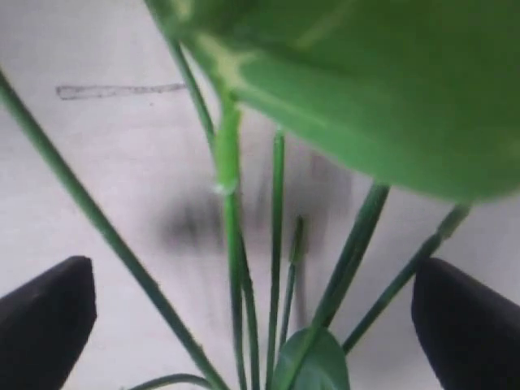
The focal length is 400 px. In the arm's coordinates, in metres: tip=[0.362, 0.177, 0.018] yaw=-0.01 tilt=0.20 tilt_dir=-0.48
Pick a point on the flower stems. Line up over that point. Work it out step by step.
Flower stems: at (231, 203)
Where the gripper would land: (239, 221)
Offset right in the image ~ -0.003 m
Offset up in the image ~ 0.007 m
Image right, in the arm's axes = (cos(yaw), sin(yaw)) = (cos(-0.01), sin(-0.01)) = (1.000, -0.010)
Image up, in the arm's axes = (-sin(yaw), cos(yaw)) = (0.010, 1.000)
Move = offset right * image right + offset up * image up = -0.003 * (1.000, -0.010) + 0.007 * (0.010, 1.000) = (-0.003, 0.007) m
New position = tip + move = (0.362, 0.177) + (-0.003, 0.007) = (0.359, 0.184) m
Distance to move = sqrt((-0.003)**2 + 0.007**2) = 0.008 m
Already lined up (within 0.02 m)? 0.008 < 0.02, so yes
